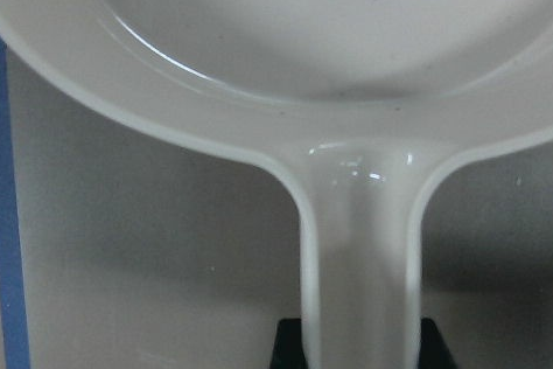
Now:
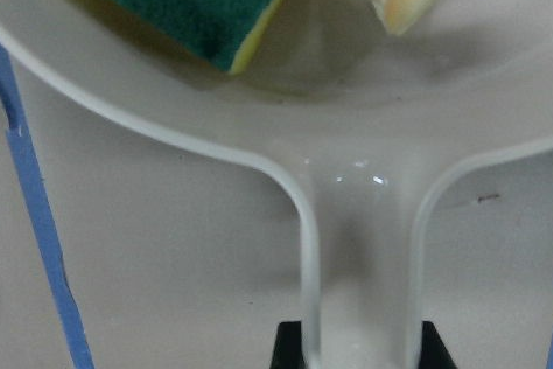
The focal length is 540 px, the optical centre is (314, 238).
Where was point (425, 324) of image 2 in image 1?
on the gripper
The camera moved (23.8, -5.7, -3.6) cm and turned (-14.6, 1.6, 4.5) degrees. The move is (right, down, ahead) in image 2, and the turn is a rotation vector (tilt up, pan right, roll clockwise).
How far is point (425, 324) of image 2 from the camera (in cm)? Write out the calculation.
In image 1: it moves with the camera, so can't triangulate
Depth: about 14.1 cm
